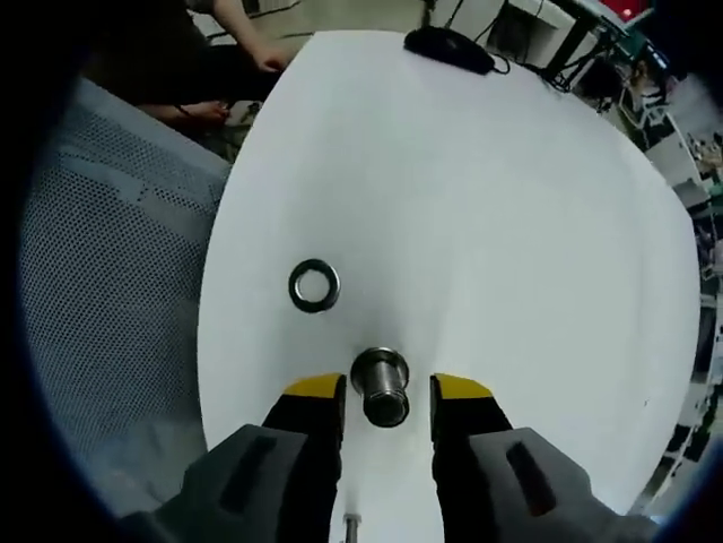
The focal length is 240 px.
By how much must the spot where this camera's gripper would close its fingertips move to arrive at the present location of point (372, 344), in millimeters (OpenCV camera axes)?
(-14, -6, 30)

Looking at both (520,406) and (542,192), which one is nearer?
(520,406)

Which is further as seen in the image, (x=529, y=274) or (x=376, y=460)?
(x=529, y=274)

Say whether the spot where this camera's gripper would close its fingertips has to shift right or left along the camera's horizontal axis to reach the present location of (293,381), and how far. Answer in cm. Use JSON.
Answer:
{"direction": "left", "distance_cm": 7.2}

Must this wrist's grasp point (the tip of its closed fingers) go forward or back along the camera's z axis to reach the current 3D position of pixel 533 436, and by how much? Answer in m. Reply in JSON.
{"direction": "back", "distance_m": 0.080}

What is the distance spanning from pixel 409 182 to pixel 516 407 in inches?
8.13

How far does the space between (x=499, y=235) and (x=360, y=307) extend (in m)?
0.120

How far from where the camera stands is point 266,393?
5.88 inches

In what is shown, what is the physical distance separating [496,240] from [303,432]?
0.176 m

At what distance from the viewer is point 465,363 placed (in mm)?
157

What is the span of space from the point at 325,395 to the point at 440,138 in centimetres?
20.5

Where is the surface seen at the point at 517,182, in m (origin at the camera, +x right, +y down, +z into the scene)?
(0.127, -0.080, 0.177)

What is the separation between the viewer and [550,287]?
166 millimetres

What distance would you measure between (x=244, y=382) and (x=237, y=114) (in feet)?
5.514

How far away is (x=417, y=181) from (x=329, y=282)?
100mm

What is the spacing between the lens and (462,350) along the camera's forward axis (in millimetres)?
158

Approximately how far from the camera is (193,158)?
0.139 m

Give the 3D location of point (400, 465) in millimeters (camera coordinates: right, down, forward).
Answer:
(19, 155, 144)

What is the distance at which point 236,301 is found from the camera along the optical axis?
0.157m

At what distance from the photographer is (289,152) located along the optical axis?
0.572ft

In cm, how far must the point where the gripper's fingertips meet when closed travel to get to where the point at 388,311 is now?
4.3

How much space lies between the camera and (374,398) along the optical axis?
8.9 cm

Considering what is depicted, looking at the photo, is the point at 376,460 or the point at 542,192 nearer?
the point at 376,460

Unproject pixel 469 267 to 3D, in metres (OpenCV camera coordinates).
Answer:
(0.068, -0.003, 0.166)

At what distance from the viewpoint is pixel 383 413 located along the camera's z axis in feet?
0.282
